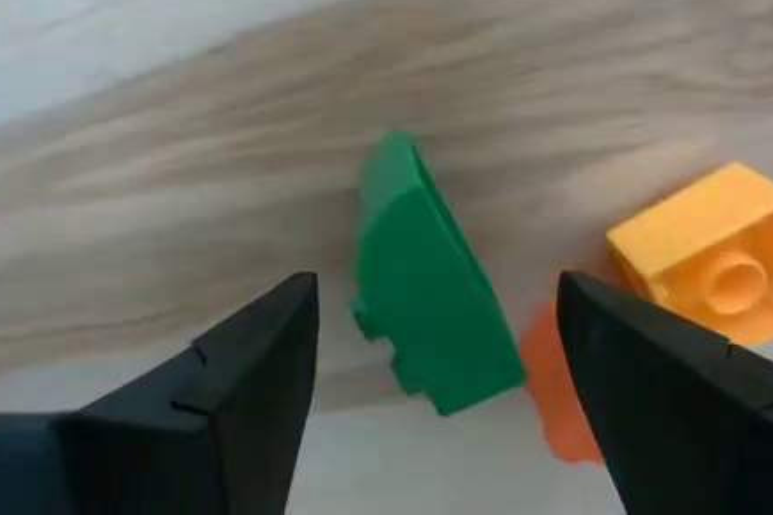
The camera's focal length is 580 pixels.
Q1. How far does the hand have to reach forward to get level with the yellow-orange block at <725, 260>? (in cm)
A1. 1.0 cm

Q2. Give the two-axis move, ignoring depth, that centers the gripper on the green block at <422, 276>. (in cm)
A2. 0.3 cm left, 0.9 cm up

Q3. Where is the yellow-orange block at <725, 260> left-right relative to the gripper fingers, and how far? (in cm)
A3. 6.0 cm right

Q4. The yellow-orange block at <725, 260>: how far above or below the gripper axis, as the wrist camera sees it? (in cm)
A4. 0.4 cm up

